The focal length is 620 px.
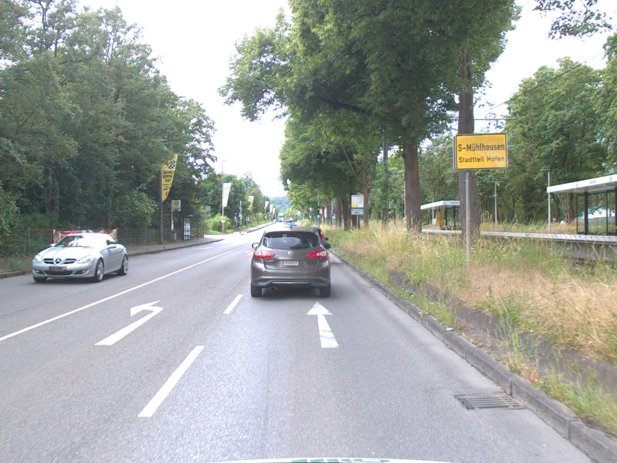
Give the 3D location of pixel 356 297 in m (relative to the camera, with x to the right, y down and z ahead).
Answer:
(1.06, 1.38, 13.73)

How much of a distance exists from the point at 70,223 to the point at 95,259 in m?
15.6

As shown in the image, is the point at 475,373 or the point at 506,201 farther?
the point at 506,201

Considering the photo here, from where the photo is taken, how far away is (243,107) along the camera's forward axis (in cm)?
2457

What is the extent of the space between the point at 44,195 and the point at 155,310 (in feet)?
70.4

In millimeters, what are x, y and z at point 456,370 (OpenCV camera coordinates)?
(1611, 1437, 6784)

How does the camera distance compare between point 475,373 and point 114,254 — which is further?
point 114,254

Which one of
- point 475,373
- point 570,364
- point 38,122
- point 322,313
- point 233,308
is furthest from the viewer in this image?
point 38,122

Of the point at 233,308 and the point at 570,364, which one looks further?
the point at 233,308

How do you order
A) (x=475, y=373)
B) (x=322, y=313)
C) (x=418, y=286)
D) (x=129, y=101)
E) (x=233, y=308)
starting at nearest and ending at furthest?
(x=475, y=373) → (x=322, y=313) → (x=233, y=308) → (x=418, y=286) → (x=129, y=101)

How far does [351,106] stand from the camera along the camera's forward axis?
23.9 m

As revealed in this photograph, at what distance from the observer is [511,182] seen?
57.2m

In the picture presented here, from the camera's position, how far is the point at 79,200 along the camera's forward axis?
32040 mm

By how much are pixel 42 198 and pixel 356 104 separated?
53.6 ft

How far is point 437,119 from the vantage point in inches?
779

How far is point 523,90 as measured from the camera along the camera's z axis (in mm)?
43402

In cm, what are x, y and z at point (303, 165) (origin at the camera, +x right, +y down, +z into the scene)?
(-35, -452, 4497)

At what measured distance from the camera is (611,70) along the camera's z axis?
815 centimetres

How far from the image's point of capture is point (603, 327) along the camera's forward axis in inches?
211

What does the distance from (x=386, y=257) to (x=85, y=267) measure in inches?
328

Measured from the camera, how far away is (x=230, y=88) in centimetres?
2180

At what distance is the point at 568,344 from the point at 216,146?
5603 cm

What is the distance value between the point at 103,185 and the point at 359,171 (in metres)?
16.5
